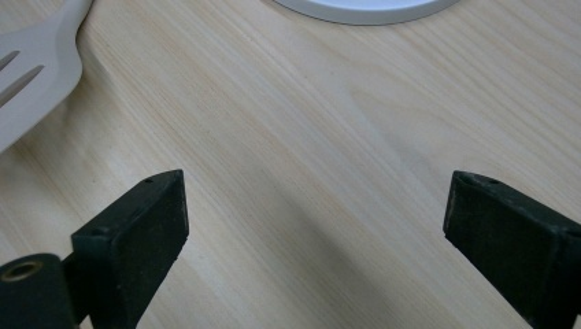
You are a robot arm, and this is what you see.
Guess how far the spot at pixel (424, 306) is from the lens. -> 5.9 inches
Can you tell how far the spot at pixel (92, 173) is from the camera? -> 6.6 inches
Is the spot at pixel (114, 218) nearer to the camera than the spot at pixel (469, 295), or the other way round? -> The spot at pixel (114, 218)
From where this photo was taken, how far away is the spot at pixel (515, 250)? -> 2.8 inches
